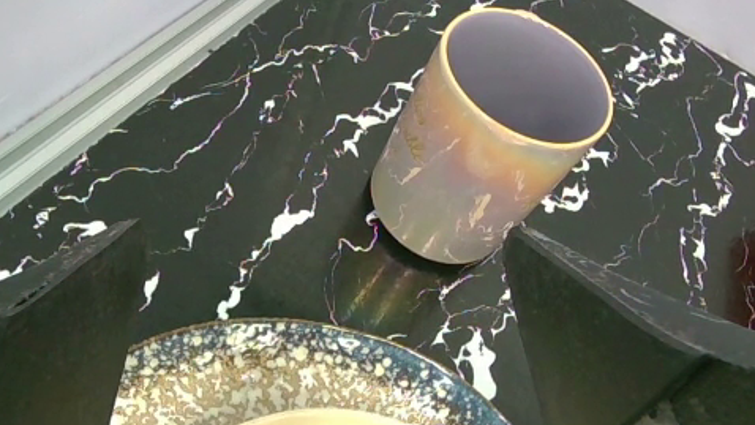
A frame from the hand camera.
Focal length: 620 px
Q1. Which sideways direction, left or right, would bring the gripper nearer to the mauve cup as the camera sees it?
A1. right

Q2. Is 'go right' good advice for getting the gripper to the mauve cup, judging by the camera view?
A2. yes

